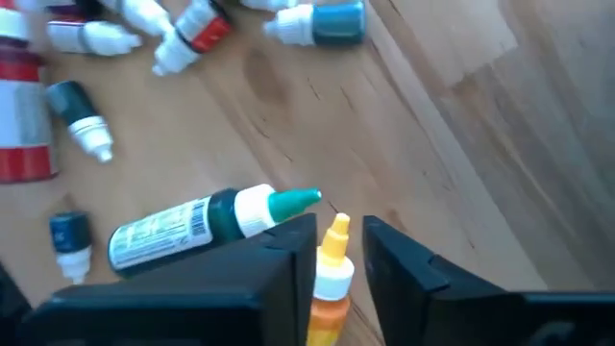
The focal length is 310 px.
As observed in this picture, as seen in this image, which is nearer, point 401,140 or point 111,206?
point 401,140

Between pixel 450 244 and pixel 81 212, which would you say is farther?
pixel 81 212

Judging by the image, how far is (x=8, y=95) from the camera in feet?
0.548

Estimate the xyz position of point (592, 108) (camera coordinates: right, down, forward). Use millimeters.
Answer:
(128, -30, 141)

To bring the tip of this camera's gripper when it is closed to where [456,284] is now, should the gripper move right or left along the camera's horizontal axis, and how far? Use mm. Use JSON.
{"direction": "right", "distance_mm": 17}

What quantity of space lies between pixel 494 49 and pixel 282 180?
0.125 metres

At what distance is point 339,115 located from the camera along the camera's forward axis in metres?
0.165

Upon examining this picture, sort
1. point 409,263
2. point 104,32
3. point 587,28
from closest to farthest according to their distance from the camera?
1. point 409,263
2. point 587,28
3. point 104,32

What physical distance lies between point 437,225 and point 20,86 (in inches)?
9.43

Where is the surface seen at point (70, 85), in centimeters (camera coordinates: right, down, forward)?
(-14.1, -5.2, 17.9)

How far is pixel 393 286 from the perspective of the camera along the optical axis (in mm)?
75

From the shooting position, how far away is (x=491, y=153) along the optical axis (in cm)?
15.4

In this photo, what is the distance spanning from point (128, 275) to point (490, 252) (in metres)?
0.199

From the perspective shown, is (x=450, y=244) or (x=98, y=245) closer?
(x=450, y=244)

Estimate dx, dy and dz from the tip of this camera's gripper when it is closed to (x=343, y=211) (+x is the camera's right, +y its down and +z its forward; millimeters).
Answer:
(6, 3, 66)

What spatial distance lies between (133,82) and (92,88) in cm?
3.0

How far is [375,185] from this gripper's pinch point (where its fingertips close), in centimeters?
6.5

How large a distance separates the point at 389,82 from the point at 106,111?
0.564ft

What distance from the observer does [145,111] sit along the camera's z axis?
0.188 metres

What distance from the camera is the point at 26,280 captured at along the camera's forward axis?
23.5cm

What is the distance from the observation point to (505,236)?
0.160 m

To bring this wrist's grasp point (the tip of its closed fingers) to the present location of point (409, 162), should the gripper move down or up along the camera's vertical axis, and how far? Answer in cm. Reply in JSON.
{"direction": "up", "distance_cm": 2.4}

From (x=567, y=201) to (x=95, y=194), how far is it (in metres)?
0.276

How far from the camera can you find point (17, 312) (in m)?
0.244

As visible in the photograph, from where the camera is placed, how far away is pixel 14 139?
0.172 m

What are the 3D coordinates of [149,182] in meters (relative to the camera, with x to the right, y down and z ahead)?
(-0.104, 0.005, 0.197)

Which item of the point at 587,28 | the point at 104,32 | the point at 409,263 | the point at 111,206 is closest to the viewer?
the point at 409,263
